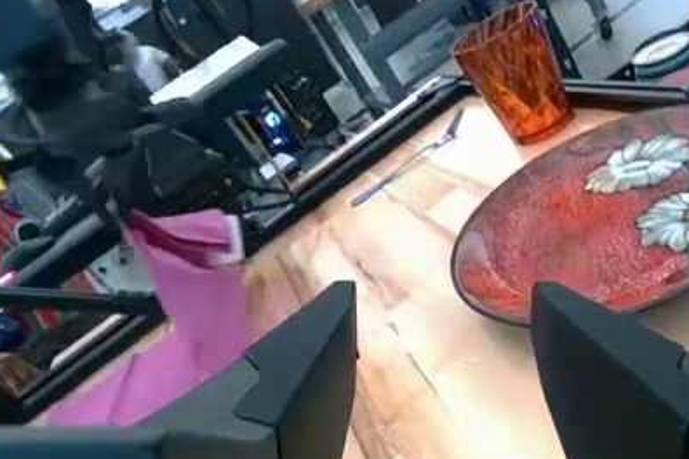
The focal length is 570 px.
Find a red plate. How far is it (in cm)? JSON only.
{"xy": [632, 209], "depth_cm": 37.1}
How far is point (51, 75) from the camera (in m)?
0.395
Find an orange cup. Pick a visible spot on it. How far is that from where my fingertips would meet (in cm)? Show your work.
Where the fingertips would meet: at (449, 308), depth ≈ 10.9 cm
Orange cup: at (505, 56), depth ≈ 53.3 cm
Forward = object depth - fingertip depth = 53.3 - 10.9 = 42.4 cm
Right of the fingertips ≈ 9.4 cm
Down from the fingertips ≈ -16.5 cm
Distance = √(forward² + right² + down²) = √(42.4² + 9.4² + (-16.5)²) = 46.5 cm
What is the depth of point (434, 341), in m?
0.391
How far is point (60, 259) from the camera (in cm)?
104.0
